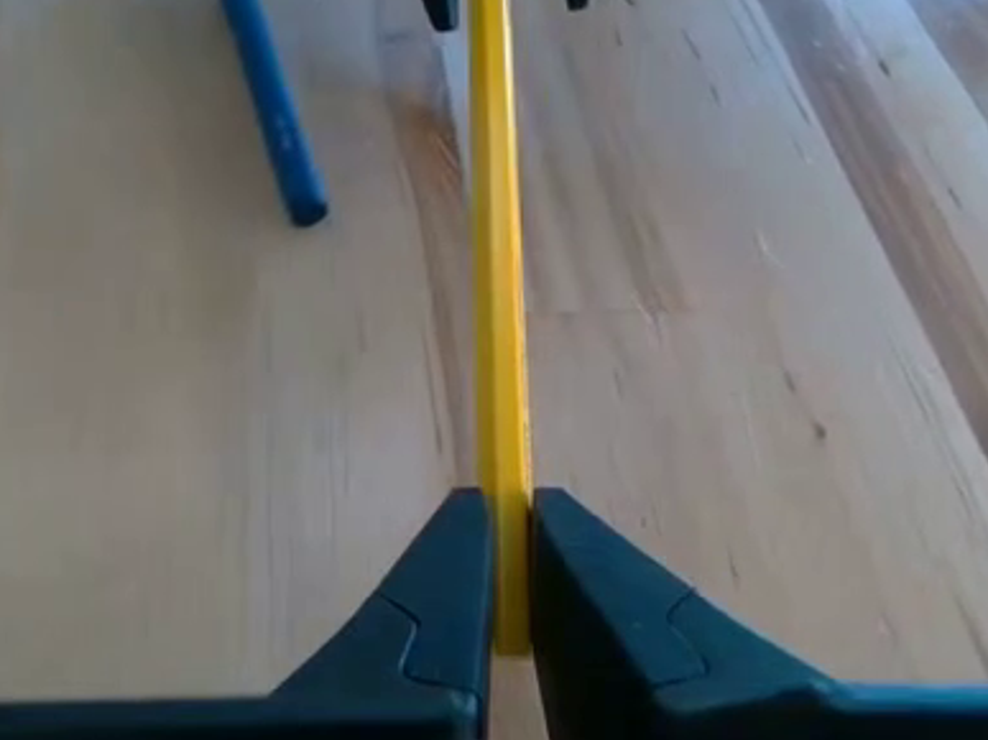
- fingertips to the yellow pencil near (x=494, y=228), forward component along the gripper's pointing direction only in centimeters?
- Approx. 2.2 centimeters
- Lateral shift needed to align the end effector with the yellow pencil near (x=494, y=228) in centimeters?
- 0.3 centimeters left
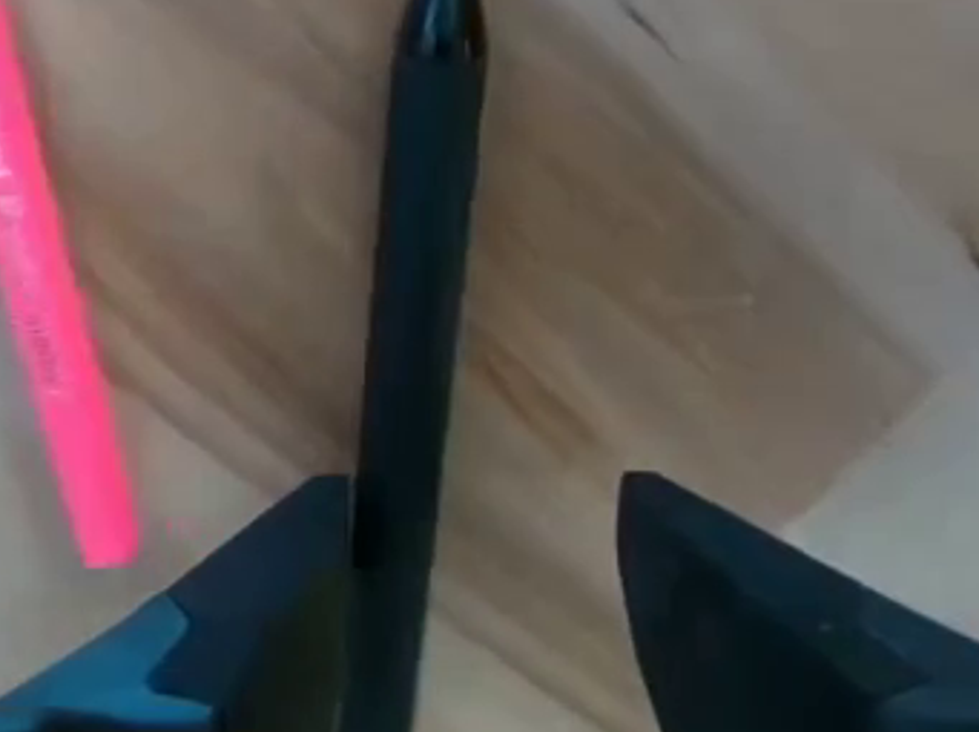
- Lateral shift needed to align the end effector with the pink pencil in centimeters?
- 5.4 centimeters left
